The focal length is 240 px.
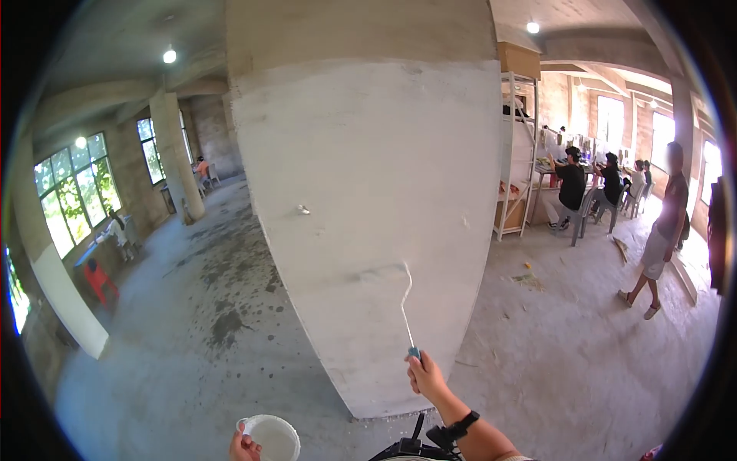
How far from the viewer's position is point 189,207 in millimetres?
3798

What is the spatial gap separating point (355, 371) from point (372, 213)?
60.4 centimetres

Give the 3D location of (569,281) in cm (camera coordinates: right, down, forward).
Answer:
(218.5, 50.2, 182.4)

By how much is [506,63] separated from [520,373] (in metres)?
2.735

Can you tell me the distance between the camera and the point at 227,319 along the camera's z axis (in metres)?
1.900

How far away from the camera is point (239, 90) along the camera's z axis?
0.978ft

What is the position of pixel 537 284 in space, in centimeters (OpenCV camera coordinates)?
(171.4, 49.3, 189.2)

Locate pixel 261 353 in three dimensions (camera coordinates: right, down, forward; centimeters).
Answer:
(-86.6, 96.1, 162.2)

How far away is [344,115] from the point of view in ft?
1.165

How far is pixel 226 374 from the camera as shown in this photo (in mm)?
1393

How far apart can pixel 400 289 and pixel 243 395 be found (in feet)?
5.207

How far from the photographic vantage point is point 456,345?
733mm

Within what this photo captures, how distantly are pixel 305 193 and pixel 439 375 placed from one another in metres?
0.434

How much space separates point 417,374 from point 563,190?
3.136m

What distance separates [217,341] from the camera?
168.8 centimetres

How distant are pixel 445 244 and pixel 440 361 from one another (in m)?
0.533

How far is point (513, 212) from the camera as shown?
97.80 inches

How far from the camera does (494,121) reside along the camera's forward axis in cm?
37.2
